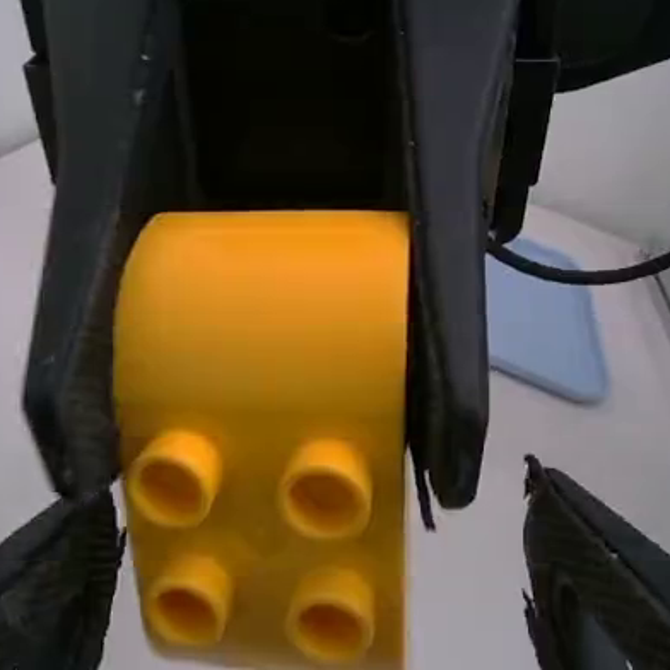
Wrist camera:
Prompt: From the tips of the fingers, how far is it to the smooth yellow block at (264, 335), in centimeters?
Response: 4.0 cm.

